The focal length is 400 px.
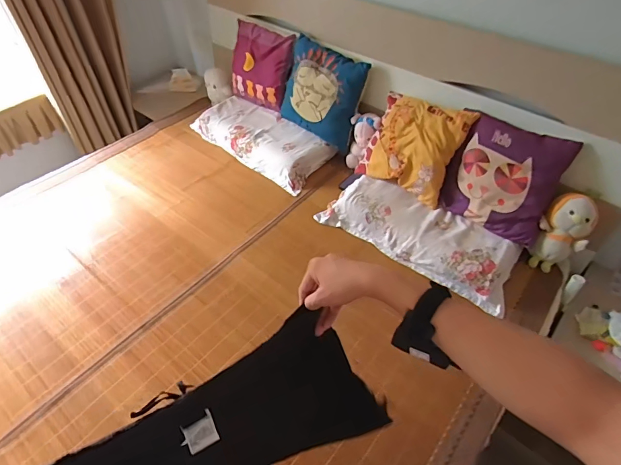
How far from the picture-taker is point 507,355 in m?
0.364

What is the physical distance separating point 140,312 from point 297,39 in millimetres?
1168

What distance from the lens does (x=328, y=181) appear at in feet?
5.379

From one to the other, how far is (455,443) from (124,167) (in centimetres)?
153.4

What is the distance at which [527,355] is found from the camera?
0.355 metres

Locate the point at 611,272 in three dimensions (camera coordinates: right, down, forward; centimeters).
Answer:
(96.4, 12.8, 127.7)

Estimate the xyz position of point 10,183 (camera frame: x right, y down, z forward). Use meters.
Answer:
(-1.490, -0.246, 1.982)

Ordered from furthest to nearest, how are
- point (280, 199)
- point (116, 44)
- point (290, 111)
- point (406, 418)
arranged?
point (116, 44) → point (290, 111) → point (280, 199) → point (406, 418)

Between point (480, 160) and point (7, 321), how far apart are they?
1.515 metres

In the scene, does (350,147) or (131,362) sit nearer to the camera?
(131,362)

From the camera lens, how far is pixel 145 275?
1266 mm

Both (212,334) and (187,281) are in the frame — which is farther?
(187,281)

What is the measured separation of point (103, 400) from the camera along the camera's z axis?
3.300 ft

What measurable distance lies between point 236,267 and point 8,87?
5.799ft

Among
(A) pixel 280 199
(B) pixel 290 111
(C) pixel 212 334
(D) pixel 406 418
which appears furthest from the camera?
(B) pixel 290 111

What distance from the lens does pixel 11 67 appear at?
6.786 feet

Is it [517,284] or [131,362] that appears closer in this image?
[131,362]

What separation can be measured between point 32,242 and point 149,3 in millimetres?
1376

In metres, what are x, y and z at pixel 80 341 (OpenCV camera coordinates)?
(-0.644, 0.306, 1.117)

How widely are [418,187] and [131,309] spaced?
1.011 metres

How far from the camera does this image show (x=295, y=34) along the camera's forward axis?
1576 millimetres

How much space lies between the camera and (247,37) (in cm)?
169.2

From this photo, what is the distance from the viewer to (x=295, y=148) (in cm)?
159.4
